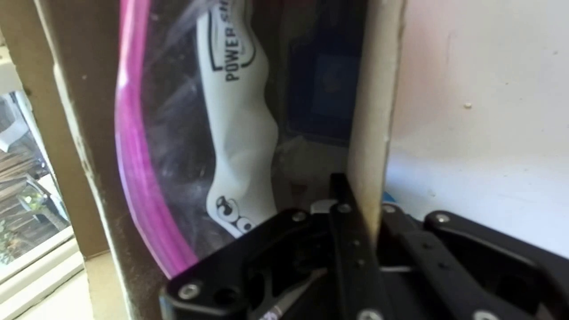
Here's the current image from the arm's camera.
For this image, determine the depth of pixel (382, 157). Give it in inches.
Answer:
Estimated at 4.7 in.
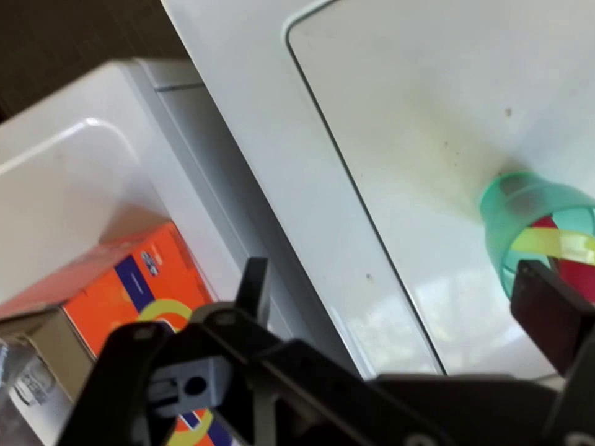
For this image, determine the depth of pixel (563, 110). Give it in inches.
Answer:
Estimated at 15.2 in.
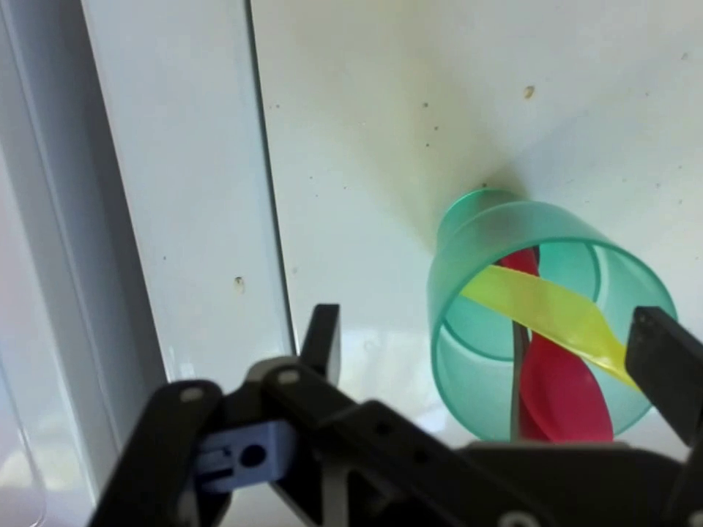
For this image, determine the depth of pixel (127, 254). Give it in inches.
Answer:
Estimated at 15.1 in.
